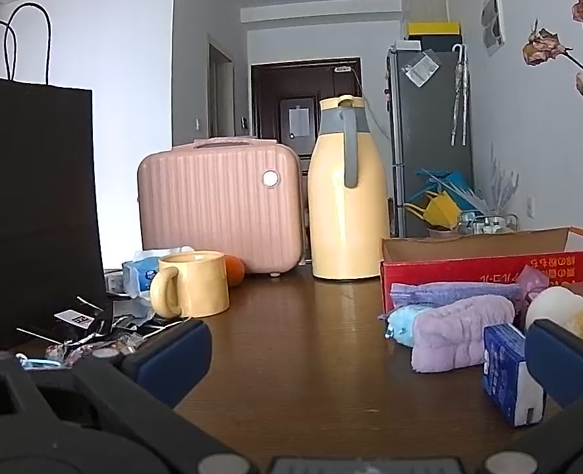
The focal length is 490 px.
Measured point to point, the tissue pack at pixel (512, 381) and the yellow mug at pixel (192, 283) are forty-five centimetres apart.
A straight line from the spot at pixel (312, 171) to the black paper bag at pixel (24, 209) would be forty-eight centimetres long.
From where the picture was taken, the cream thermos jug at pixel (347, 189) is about eighty centimetres away.
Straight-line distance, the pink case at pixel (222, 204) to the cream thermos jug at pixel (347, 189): twenty-three centimetres.
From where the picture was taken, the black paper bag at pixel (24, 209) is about fifty-six centimetres away.
